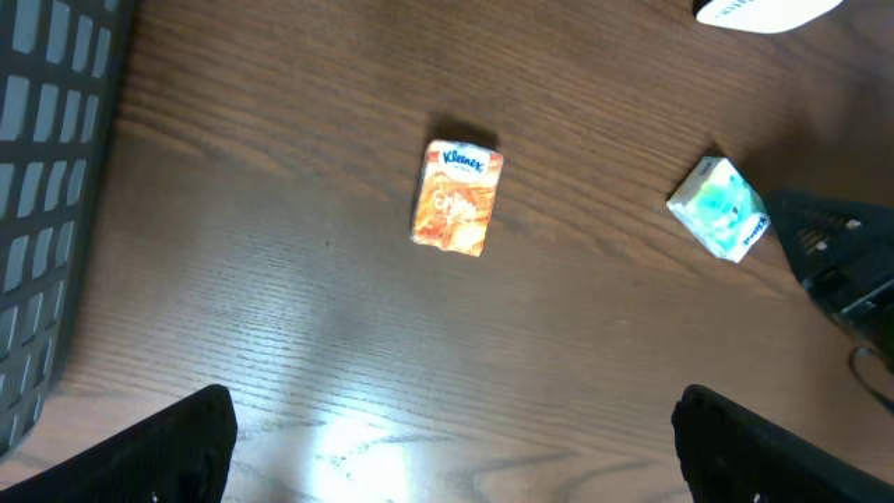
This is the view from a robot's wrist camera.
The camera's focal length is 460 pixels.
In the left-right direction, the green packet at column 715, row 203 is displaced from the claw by 208 mm right.
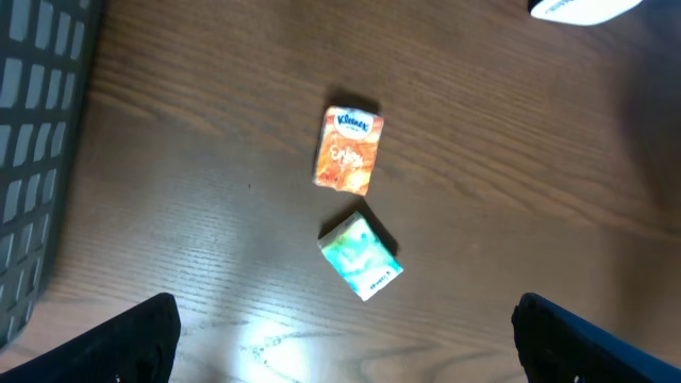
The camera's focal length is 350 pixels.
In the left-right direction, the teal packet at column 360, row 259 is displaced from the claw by 16 mm right.
